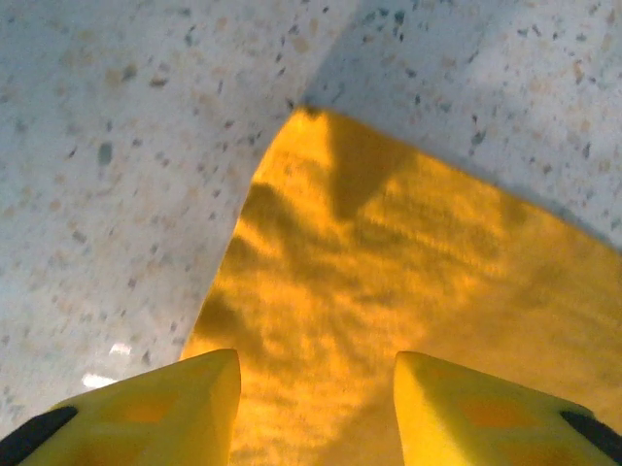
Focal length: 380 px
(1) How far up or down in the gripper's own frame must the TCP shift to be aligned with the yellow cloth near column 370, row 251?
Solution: up: 2.1 centimetres
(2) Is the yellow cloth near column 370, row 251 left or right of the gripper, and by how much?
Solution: right: 1.5 centimetres
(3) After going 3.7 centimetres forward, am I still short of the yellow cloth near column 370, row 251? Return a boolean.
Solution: false
